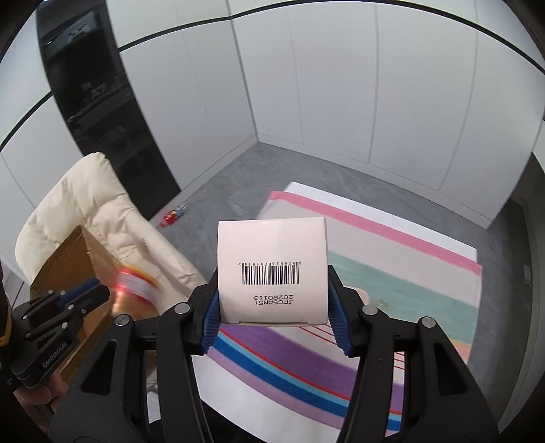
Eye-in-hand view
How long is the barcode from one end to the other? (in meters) 0.025 m
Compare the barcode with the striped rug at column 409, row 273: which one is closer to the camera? the barcode
